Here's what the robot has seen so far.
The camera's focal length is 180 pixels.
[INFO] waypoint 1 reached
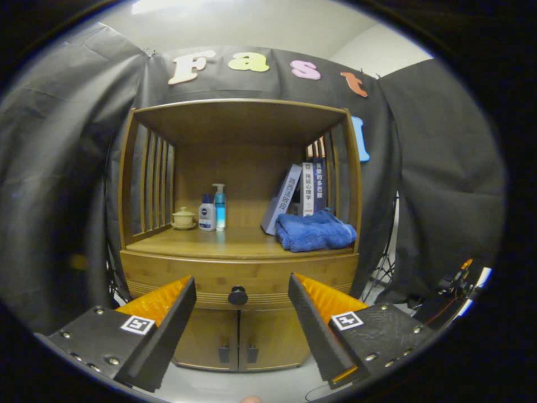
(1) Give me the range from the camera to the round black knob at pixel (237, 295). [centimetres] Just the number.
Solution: 27.8
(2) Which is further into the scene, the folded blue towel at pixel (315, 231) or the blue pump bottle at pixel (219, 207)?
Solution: blue pump bottle
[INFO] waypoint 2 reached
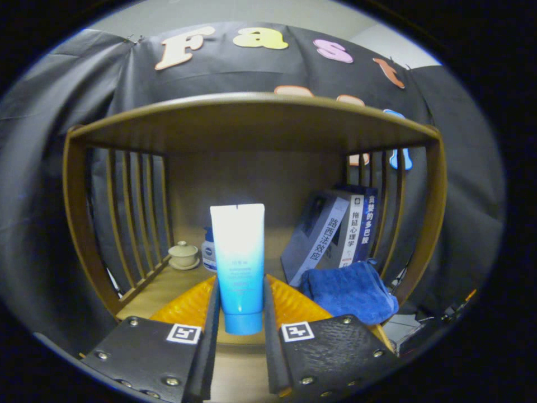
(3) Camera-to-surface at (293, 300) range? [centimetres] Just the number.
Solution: 10.0
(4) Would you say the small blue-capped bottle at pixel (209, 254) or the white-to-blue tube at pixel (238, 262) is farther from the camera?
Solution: small blue-capped bottle
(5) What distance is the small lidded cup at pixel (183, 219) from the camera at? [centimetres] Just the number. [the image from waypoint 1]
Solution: 54.3
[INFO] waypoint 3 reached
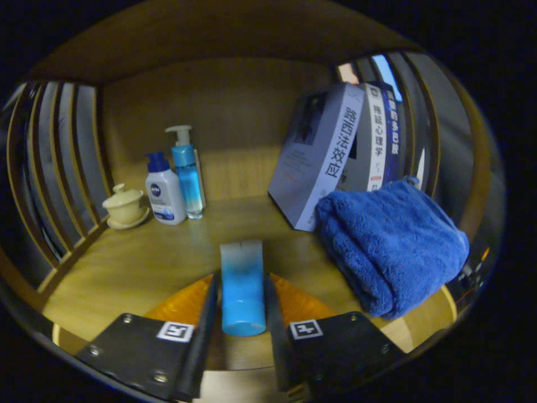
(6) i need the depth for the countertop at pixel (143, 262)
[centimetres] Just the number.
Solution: 18.3
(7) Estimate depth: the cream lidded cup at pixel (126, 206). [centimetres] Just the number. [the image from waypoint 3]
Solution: 23.3
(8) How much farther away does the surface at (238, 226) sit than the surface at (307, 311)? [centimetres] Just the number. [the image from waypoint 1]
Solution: 56.9
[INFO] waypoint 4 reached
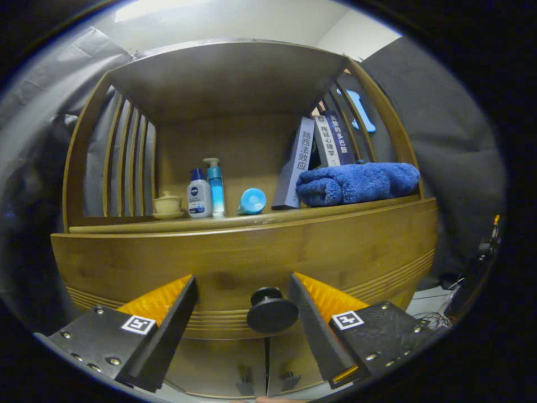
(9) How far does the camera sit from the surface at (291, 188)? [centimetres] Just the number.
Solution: 38.6
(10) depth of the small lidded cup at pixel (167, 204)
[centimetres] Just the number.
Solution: 40.8
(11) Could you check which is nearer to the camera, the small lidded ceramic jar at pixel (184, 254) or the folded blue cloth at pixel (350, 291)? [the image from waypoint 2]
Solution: folded blue cloth
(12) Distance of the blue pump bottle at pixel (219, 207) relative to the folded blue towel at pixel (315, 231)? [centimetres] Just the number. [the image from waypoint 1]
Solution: 34.6
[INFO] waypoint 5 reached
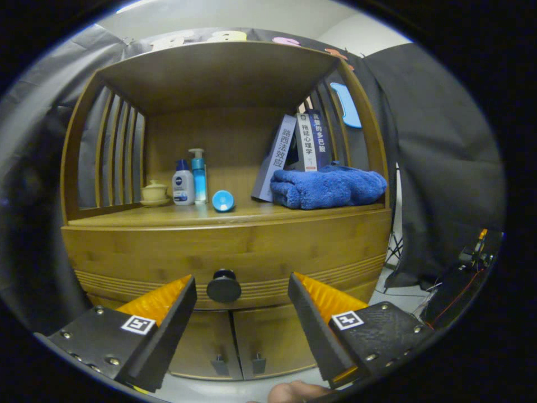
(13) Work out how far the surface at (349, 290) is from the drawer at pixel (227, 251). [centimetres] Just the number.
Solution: 20.9
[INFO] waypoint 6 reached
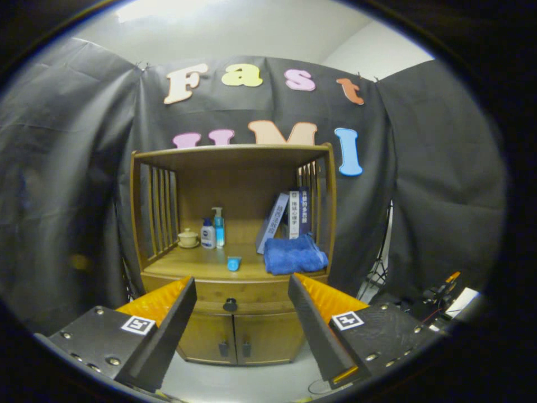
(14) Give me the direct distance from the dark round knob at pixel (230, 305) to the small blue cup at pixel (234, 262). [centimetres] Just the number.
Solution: 14.6
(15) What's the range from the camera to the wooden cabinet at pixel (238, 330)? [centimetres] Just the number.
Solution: 41.9
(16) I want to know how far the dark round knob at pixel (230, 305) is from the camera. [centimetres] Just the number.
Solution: 40.3
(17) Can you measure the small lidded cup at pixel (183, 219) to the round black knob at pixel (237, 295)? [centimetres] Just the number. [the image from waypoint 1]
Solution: 36.9
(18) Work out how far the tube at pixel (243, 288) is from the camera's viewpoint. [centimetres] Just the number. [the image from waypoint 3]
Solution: 11.8
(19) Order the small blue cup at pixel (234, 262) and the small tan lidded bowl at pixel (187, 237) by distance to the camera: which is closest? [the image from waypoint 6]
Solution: small blue cup
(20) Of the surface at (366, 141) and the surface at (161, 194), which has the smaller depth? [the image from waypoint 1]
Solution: surface at (161, 194)
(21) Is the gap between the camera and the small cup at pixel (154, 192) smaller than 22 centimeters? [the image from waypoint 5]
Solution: No.
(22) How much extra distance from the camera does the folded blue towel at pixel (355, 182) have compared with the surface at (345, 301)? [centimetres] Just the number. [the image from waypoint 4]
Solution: 11.1
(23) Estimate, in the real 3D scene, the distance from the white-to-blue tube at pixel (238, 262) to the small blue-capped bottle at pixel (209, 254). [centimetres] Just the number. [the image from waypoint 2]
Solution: 35.6
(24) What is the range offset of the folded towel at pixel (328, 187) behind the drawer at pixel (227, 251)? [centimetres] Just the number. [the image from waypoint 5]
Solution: 5.5
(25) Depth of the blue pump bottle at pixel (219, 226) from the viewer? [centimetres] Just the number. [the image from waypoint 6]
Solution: 71.3
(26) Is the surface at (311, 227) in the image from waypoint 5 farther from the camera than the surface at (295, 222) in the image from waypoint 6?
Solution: No.
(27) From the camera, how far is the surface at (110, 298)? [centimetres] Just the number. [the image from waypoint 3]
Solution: 11.5
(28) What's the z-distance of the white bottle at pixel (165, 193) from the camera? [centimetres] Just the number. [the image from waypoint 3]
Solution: 24.5
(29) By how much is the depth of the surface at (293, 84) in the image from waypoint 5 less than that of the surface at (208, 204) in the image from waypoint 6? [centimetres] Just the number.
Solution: 35.3
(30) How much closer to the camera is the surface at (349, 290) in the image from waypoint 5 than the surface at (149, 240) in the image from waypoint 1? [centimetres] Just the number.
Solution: 12.9
